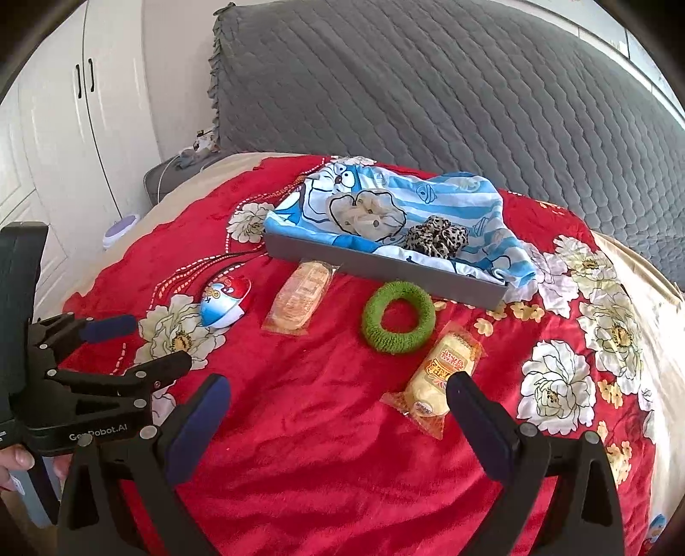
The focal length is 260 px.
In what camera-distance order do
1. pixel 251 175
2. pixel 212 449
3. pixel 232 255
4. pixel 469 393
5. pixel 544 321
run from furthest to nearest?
pixel 251 175 → pixel 232 255 → pixel 544 321 → pixel 212 449 → pixel 469 393

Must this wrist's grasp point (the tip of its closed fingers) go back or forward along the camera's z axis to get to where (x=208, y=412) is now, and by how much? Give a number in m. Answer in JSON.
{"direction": "back", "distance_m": 0.045}

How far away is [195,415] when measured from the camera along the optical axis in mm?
75

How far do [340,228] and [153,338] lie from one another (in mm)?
272

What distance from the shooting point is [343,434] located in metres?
0.183

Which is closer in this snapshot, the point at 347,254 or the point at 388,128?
the point at 347,254

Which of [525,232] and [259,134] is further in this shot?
[259,134]

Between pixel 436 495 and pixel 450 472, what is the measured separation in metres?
0.020

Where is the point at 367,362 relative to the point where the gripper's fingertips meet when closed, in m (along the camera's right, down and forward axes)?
(0.023, 0.019, 0.095)

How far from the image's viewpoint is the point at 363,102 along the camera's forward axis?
530 millimetres

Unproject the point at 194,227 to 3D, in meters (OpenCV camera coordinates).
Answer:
(-0.239, -0.117, 0.372)

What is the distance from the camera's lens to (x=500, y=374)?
19.7 centimetres

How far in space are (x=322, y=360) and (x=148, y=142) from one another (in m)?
1.673

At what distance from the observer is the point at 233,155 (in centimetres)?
68.3

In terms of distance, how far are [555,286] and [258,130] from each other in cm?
82.8

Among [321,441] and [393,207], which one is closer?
[321,441]

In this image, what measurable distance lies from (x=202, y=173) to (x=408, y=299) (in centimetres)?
67.0

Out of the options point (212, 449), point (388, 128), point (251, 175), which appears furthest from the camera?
point (388, 128)

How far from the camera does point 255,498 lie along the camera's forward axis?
13.7 cm

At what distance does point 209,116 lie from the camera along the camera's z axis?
0.948m

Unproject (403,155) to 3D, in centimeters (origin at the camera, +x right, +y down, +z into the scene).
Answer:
(16.1, -36.7, 58.4)

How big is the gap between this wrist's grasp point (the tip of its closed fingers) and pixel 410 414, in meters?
0.087

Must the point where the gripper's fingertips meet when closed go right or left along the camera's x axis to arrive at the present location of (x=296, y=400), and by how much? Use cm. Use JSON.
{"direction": "left", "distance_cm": 3.7}

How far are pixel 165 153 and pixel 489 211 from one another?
1.683 m

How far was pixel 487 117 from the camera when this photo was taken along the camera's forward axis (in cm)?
44.2

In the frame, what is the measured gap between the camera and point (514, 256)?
9.12 inches

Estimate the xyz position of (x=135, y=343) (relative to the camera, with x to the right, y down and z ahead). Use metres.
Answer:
(-0.239, 0.052, 0.234)
